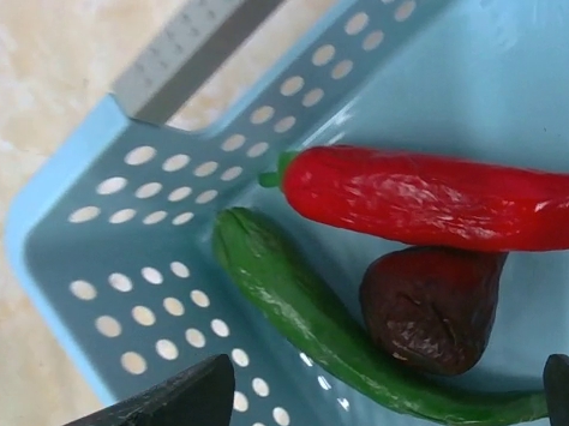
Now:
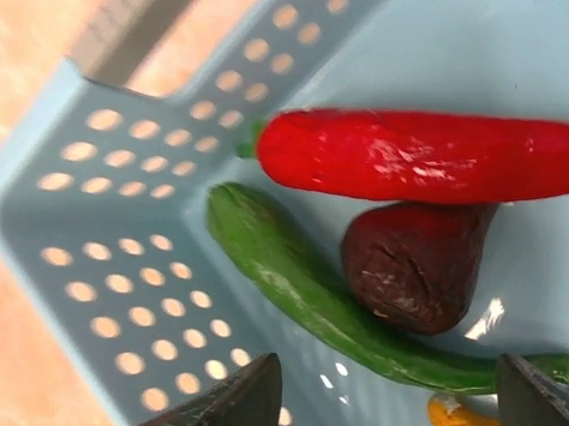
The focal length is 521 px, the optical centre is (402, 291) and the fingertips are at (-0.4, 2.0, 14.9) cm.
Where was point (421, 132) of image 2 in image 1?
[455, 180]
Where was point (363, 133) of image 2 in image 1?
[397, 178]
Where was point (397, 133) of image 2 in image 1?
[431, 180]
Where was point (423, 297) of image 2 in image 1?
[447, 343]
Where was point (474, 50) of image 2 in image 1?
[500, 89]
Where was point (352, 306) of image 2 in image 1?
[362, 342]
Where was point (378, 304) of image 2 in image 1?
[400, 348]
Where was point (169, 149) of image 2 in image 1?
[196, 179]
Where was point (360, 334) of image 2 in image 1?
[367, 367]
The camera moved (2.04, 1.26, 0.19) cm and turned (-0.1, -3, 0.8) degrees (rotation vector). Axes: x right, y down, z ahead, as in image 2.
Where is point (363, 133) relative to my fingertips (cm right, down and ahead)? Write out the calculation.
Match in image 1: (397, 178)
Lens distortion: small
With the camera's turn undone = (397, 178) rotated by (0.1, 3, -0.8) degrees = (423, 177)
Parallax in x = 423 - 363 = 60 px
Pixels from centre = 423 - 402 = 21 px
Depth = (focal length · move right - pixels from centre · move ahead) / parallax = (521 · 2.04 - 21 · 0.19) / 60 = (1062.84 - 3.99) / 60 = 1058.85 / 60 = 17.6 cm
Right of the camera = (x - centre x) · depth / focal length = (363 - 402) · 17.6 / 521 = -1.3 cm
Down from the camera = (y - centre y) · depth / focal length = (133 - 291) · 17.6 / 521 = -5.3 cm
Offset = (right, down, depth) - fingertips = (-1.3, -5.3, 17.6) - (-0.4, 2.0, 14.9) = (-0.9, -7.3, 2.7) cm
Between the fingers? no
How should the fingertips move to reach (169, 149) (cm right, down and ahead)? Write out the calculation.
Match in image 1: (196, 179)
Lens distortion: small
With the camera's turn undone = (196, 179) rotated by (0.1, 3, -0.8) degrees = (225, 183)
Parallax in x = 225 - 169 = 56 px
Pixels from centre = 225 - 402 = -177 px
Depth = (focal length · move right - pixels from centre · move ahead) / parallax = (521 · 2.04 - (-177) · 0.19) / 56 = (1062.84 - (-33.63)) / 56 = 1096.47 / 56 = 19.6 cm
Right of the camera = (x - centre x) · depth / focal length = (169 - 402) · 19.6 / 521 = -8.8 cm
Down from the camera = (y - centre y) · depth / focal length = (149 - 291) · 19.6 / 521 = -5.3 cm
Offset = (right, down, depth) - fingertips = (-8.8, -5.3, 19.6) - (-0.4, 2.0, 14.9) = (-8.4, -7.3, 4.7) cm
Between the fingers? no
